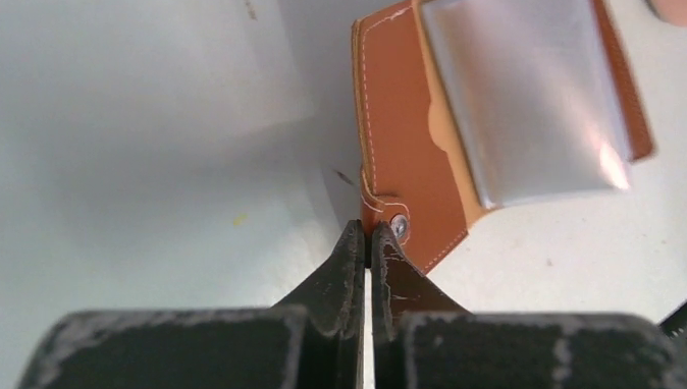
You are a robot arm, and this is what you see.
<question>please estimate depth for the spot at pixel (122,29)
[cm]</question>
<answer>It's roughly 13.5 cm from the lens.</answer>
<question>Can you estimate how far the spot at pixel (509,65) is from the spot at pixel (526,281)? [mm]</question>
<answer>117 mm or so.</answer>
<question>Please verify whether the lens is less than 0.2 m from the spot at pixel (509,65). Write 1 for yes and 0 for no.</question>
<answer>1</answer>
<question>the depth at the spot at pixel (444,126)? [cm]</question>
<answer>About 17.6 cm.</answer>
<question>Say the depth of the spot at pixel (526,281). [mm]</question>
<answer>Estimated at 225 mm.</answer>
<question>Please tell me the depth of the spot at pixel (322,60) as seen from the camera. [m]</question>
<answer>0.164 m or so.</answer>
